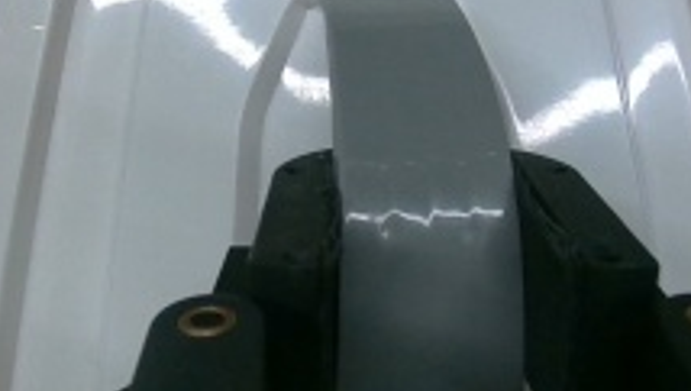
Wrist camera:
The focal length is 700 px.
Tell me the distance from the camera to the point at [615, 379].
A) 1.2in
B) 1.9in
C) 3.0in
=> C
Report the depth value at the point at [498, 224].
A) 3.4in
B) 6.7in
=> A
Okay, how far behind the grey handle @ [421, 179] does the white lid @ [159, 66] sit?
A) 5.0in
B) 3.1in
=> B
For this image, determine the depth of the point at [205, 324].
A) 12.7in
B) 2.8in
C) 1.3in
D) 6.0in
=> B
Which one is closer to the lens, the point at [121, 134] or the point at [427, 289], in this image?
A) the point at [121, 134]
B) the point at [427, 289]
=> B
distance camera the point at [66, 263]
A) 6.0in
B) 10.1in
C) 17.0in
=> A
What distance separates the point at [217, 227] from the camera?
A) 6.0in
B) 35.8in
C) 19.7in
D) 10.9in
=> A
